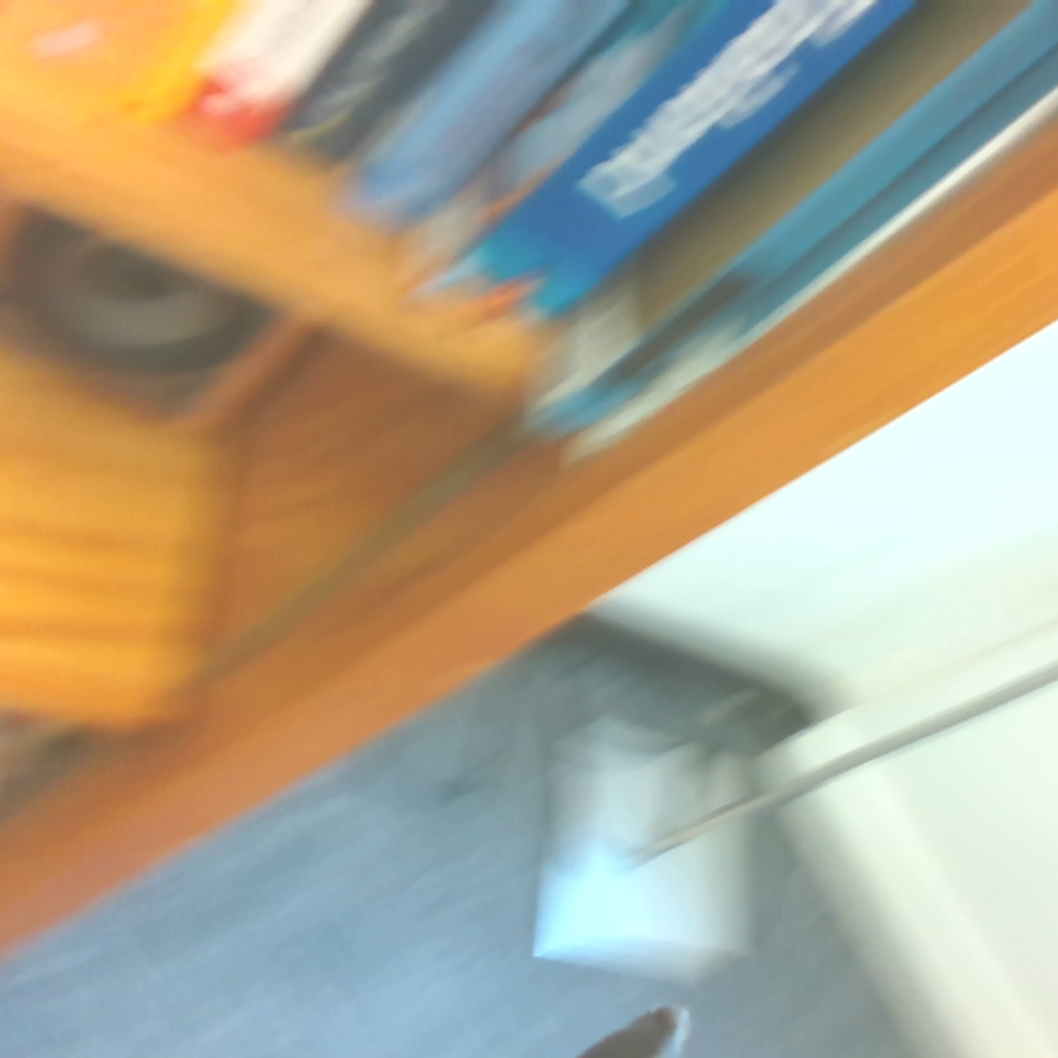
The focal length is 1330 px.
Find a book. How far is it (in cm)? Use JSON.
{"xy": [530, 42], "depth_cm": 33.8}
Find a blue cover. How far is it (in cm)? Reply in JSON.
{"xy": [759, 56], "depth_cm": 32.2}
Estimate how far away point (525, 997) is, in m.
1.054
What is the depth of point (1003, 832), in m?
1.200
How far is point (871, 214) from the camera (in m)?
0.340
